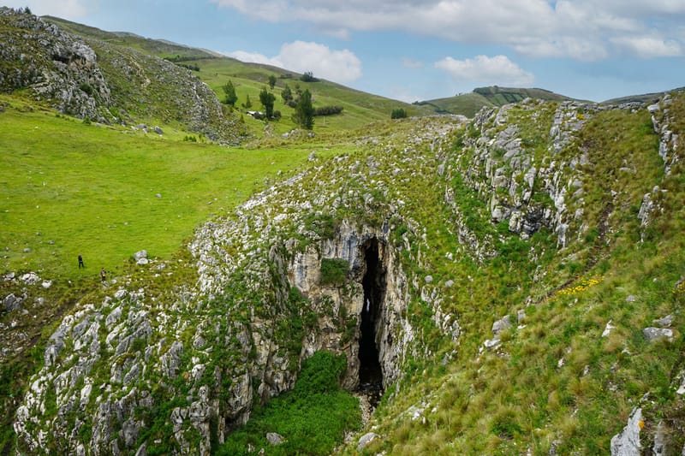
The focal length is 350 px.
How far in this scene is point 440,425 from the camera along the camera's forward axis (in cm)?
1507

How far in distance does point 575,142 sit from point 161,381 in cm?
3317

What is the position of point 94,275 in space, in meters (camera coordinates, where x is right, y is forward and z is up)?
(-20.68, 29.45, -3.93)

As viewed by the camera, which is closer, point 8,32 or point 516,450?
point 516,450

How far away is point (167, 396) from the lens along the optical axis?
73.5 feet

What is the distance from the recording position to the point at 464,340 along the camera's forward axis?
21.8 meters

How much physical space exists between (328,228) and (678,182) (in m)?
24.5

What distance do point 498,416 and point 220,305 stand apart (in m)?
20.6

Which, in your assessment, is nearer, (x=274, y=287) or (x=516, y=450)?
(x=516, y=450)

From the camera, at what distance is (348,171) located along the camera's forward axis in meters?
39.6

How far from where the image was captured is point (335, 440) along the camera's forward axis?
83.7 feet

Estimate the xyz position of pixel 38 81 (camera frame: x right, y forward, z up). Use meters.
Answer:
(-59.17, 68.62, 28.46)

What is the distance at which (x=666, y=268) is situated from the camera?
13836mm

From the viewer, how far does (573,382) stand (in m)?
11.7

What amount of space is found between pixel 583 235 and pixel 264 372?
23.7m

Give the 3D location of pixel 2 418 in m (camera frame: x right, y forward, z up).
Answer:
(-21.89, 22.70, -12.28)

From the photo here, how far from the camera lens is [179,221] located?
3788cm

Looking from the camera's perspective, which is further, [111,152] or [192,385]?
[111,152]

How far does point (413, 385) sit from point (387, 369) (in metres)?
8.76

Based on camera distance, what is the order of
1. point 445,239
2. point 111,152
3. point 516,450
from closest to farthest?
point 516,450 < point 445,239 < point 111,152

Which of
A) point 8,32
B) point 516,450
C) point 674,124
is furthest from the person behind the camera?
point 8,32

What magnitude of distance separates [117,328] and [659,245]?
31.8 m

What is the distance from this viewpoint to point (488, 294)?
23.3 m
